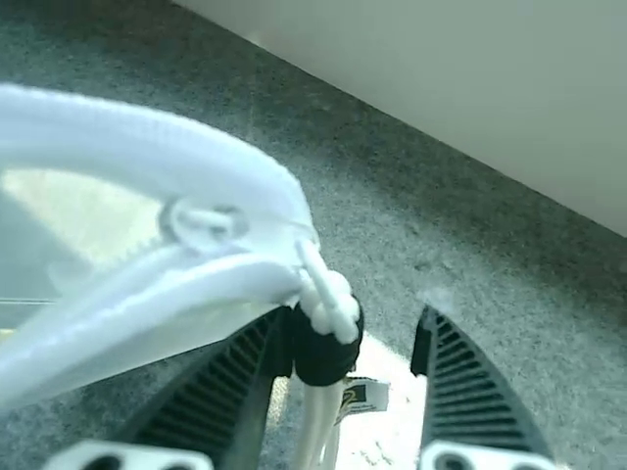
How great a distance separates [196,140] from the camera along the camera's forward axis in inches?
3.81

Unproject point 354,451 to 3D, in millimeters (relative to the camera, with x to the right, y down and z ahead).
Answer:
(15, 114, 234)

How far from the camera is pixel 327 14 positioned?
393 mm

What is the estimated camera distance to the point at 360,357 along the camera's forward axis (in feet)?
0.875

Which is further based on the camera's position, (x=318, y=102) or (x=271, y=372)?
(x=318, y=102)

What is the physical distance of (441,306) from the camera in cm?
29.5

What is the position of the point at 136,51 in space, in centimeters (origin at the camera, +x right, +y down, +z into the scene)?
(-17.9, -17.5, 42.2)

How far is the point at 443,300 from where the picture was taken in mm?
299

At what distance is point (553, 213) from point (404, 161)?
5.05 inches

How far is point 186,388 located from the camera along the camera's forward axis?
9.3 cm

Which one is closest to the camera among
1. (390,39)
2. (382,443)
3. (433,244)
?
(382,443)

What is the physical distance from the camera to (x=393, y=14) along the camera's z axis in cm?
36.0

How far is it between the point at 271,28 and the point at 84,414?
0.368 meters

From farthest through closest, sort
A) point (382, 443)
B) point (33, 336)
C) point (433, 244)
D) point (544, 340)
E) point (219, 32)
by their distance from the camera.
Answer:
point (219, 32), point (433, 244), point (544, 340), point (382, 443), point (33, 336)

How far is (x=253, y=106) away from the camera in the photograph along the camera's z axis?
1.298ft

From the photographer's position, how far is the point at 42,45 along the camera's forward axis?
409mm

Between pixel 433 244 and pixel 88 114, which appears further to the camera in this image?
pixel 433 244

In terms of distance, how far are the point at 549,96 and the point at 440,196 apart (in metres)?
0.106

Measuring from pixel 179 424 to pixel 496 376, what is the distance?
2.61 inches

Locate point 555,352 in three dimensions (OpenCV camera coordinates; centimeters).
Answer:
(14.9, 7.6, 28.6)

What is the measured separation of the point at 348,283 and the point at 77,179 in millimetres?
208

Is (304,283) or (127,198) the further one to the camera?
(127,198)

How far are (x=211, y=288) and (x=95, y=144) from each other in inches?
1.59
